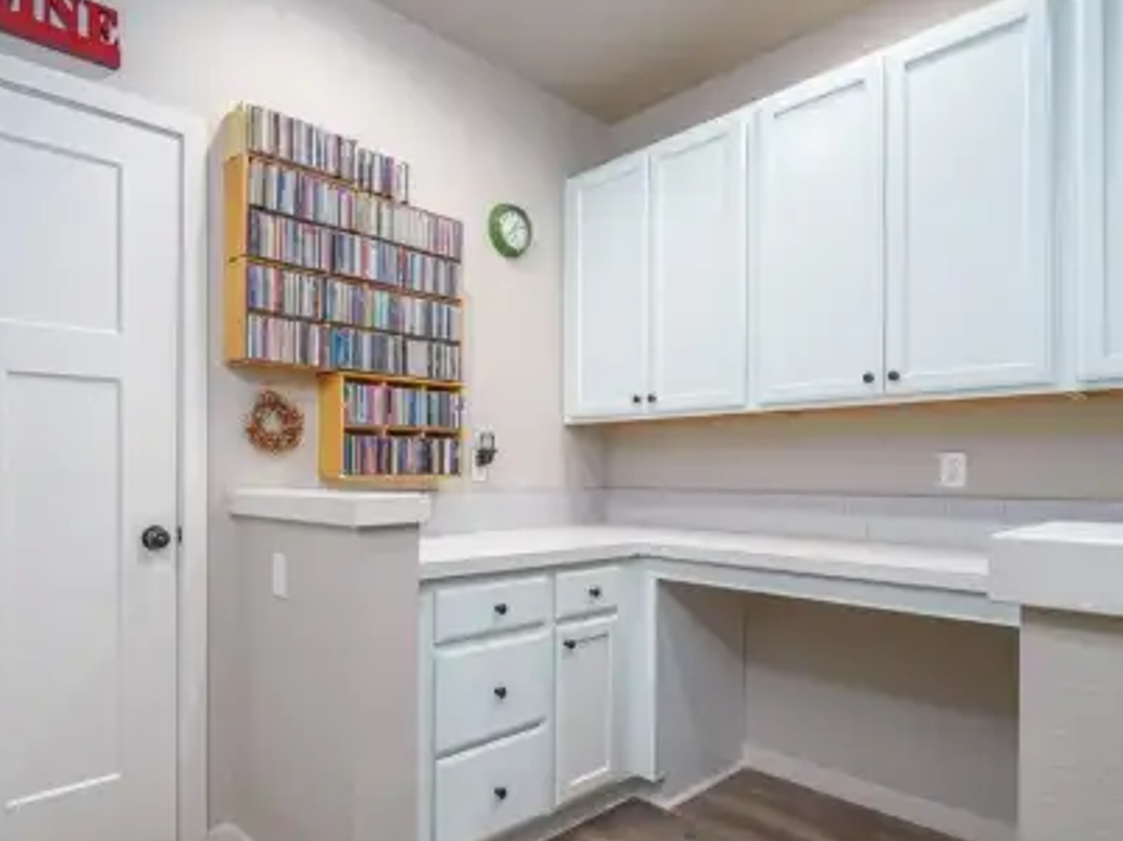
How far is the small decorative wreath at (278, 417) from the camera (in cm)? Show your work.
Opposite edges: (274, 389), (274, 454)
Actual size ~ 20.0 cm
Size in the image = 454 - 389 = 65 px
Focal length ~ 690 px
Depth = focal length * actual size / size in the image = 690 * 20.0 / 65 = 212.3 cm
